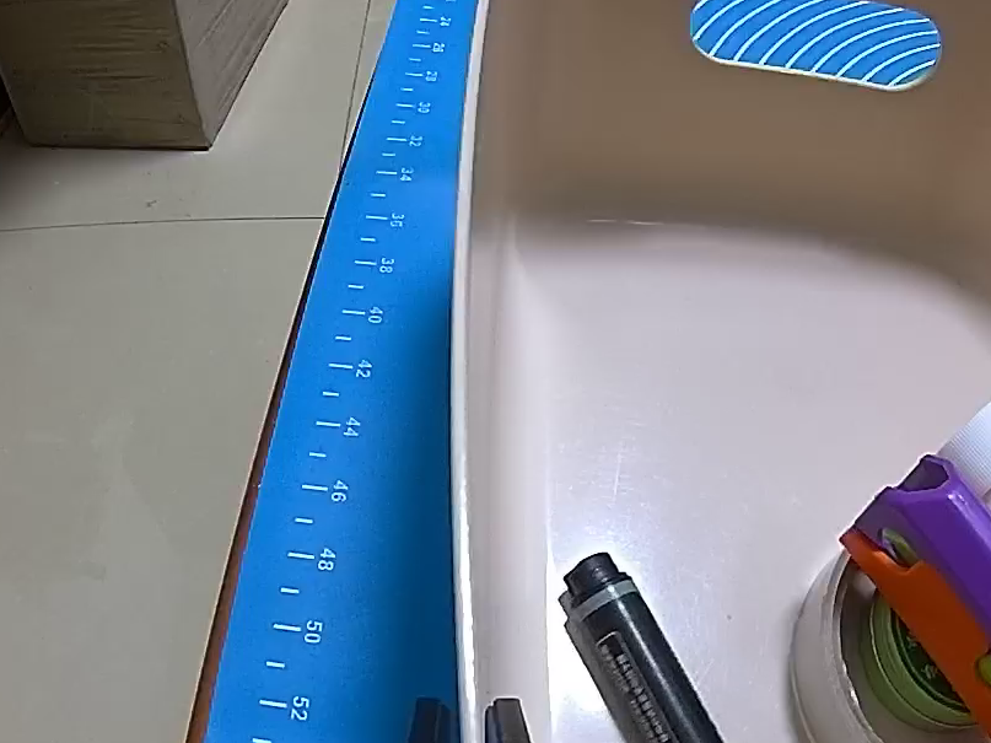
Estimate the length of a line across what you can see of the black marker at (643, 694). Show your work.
Actual span ≈ 2.0 cm
Endpoints: (610, 714), (684, 672)
Apparent span = √((684 - 610)² + (714 - 672)²) = 85 px
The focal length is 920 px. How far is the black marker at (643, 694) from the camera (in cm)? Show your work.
Depth = focal length · actual span / apparent span = 920 · 2.0 / 85 = 21.6 cm
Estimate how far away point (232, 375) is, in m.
0.813
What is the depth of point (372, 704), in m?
0.214
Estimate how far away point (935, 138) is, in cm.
25.3
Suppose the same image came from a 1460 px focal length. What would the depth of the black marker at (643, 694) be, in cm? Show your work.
Depth = focal length · actual span / apparent span = 1460 · 2.0 / 85 = 34.4 cm
